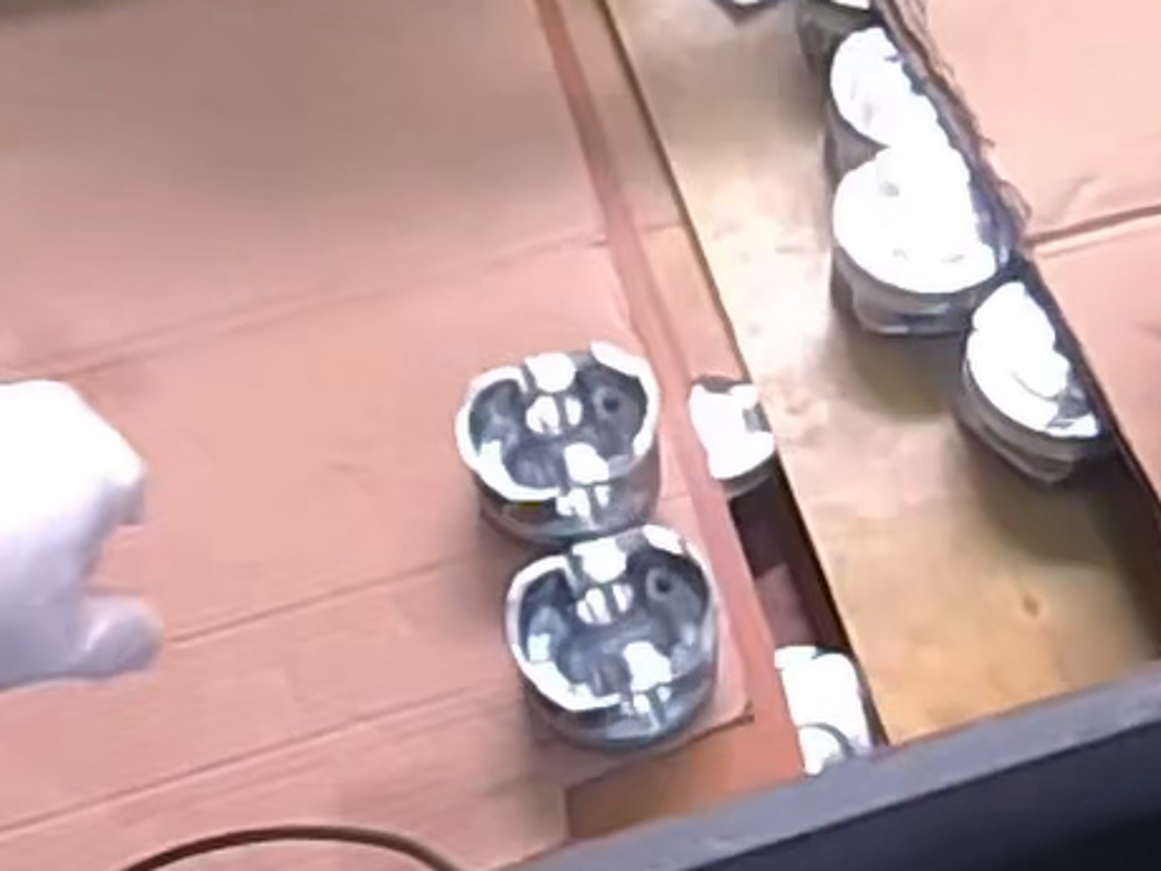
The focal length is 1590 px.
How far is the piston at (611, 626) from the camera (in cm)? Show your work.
Edges: (618, 532), (618, 755)
True span ~ 9.4 cm
Span in the image = 755 - 532 = 223 px
Distance = focal length * true span / span in the image = 1590 * 9.4 / 223 = 67.0 cm
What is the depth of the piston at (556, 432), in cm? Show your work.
Edges: (455, 442), (659, 442)
True span ~ 9.3 cm
Span in the image = 659 - 455 = 204 px
Distance = focal length * true span / span in the image = 1590 * 9.3 / 204 = 72.5 cm
